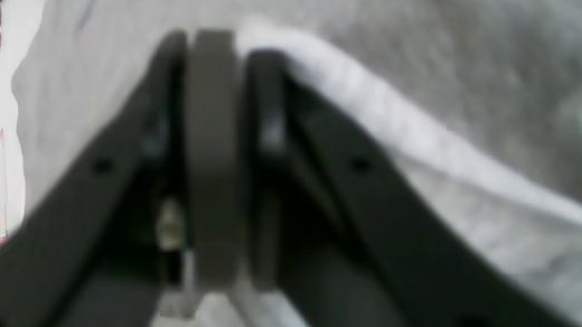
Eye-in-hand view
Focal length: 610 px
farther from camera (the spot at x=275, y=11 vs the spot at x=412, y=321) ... The spot at x=275, y=11.
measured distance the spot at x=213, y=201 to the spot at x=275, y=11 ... 20.8 centimetres.
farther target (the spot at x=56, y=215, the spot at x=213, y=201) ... The spot at x=213, y=201.
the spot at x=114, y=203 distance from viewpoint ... 7.7 centimetres.
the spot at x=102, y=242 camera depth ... 7.2 centimetres.
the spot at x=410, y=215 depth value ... 7.7 centimetres.
